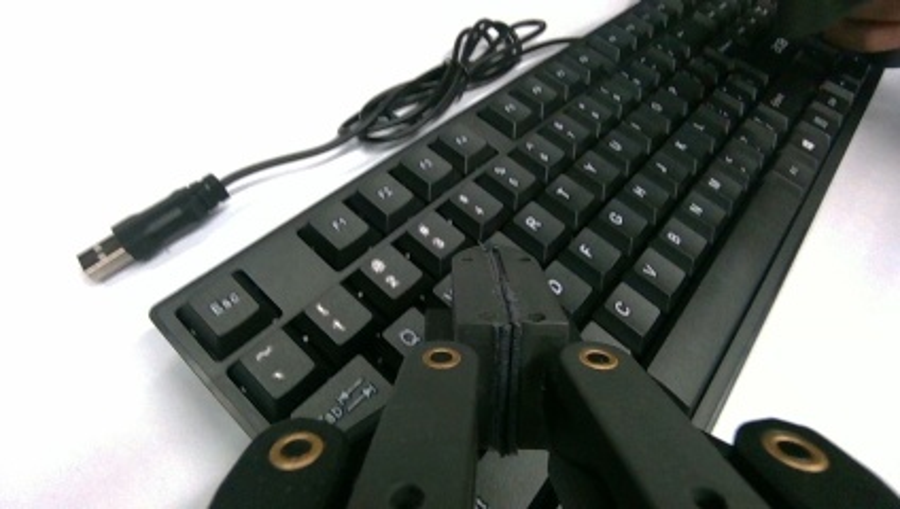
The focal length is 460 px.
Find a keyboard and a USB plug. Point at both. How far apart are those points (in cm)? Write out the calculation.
Keyboard: at (639, 164), depth: about 18.0 cm
USB plug: at (151, 227), depth: about 14.2 cm
Difference in the image plane: about 16.9 cm
Depth difference = 18.0 - 14.2 = 3.8 cm
Straight-line distance = sqrt(difference in the image plane^2 + depth difference^2) = sqrt(16.9^2 + 3.8^2) = 17.3 cm
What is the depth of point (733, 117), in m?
0.203
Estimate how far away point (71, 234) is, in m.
0.146
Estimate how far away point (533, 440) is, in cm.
8.2
